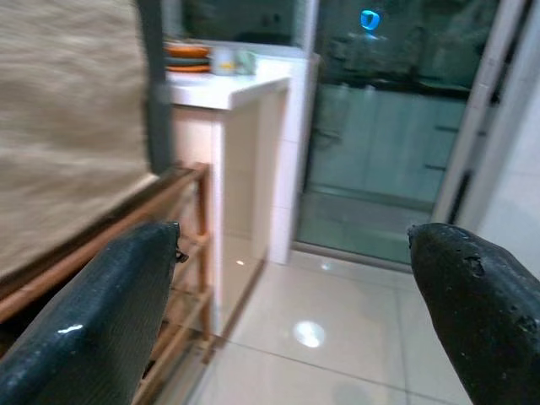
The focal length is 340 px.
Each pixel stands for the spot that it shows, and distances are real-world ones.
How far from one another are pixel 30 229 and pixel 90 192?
0.092m

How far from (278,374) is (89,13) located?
3.101 feet

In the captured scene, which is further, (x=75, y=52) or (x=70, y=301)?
(x=75, y=52)

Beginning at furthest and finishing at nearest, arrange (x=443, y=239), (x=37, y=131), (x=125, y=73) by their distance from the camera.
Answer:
1. (x=125, y=73)
2. (x=37, y=131)
3. (x=443, y=239)

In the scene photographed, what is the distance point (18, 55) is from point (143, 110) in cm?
20.9

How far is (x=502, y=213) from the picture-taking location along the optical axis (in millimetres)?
1051

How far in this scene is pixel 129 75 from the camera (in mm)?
488

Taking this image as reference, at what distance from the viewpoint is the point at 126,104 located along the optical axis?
1.631 ft

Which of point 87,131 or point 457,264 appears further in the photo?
point 87,131

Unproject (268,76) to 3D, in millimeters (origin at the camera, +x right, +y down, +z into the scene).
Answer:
(2, -389, 1087)

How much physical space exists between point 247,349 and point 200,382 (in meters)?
0.164

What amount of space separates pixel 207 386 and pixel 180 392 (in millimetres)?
72

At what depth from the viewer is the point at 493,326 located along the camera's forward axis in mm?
66

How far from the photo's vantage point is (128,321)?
0.067m

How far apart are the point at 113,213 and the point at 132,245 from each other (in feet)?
1.593

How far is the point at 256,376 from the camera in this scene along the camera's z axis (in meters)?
0.955

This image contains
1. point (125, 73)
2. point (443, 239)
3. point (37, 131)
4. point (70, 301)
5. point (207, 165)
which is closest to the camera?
point (70, 301)

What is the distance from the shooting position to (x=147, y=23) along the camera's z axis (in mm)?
515

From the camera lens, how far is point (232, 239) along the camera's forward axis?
3.086ft

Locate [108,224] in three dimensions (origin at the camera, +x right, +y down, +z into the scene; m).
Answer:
(-0.238, 0.039, 0.506)

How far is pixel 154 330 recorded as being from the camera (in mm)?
85

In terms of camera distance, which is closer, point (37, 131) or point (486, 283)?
point (486, 283)

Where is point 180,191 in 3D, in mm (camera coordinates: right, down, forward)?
(-174, -14, 676)
